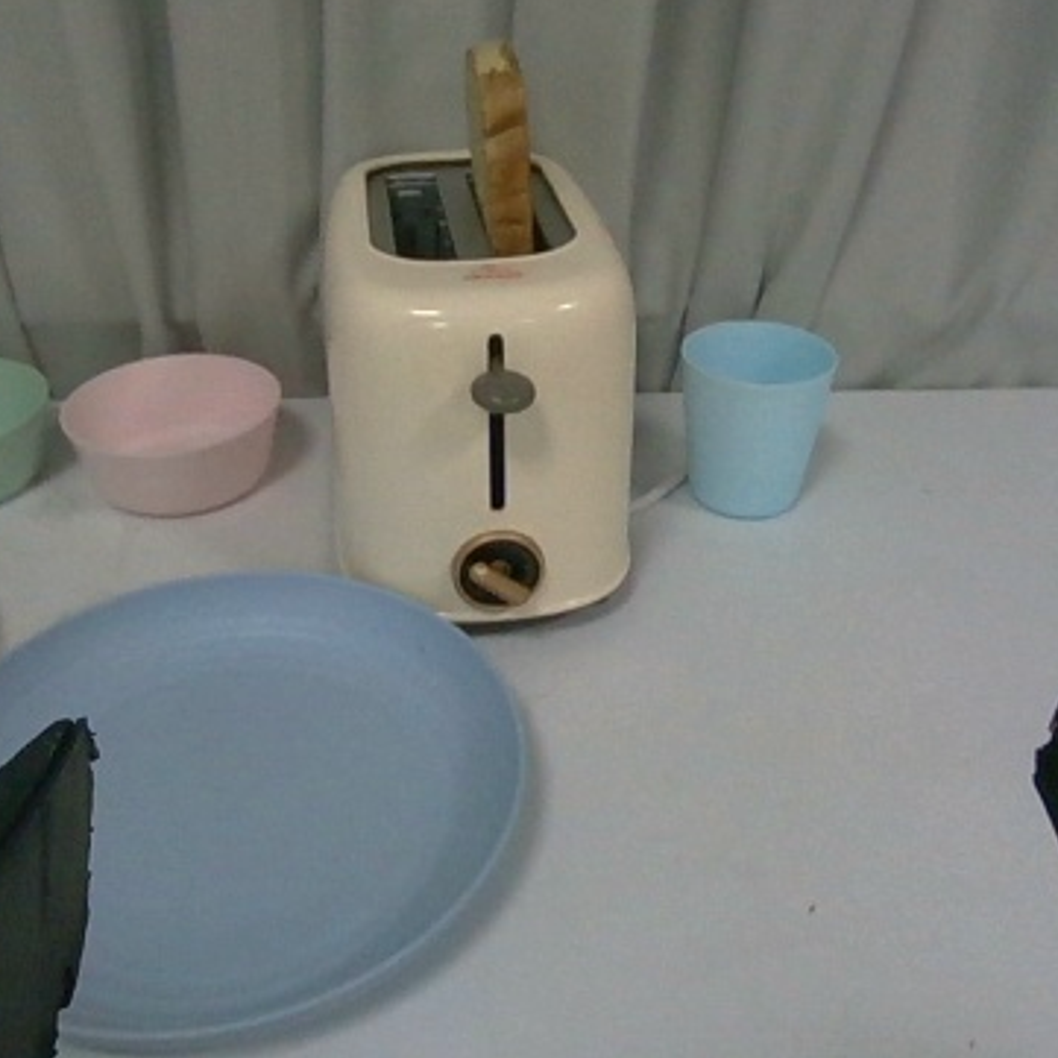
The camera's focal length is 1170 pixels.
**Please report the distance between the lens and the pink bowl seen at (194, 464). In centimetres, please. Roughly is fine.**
60 centimetres.

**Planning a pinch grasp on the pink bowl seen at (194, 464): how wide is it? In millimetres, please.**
113 millimetres.

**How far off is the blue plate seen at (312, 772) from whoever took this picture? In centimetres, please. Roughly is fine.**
45 centimetres.

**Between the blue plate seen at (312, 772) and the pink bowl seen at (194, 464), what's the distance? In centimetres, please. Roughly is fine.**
20 centimetres.

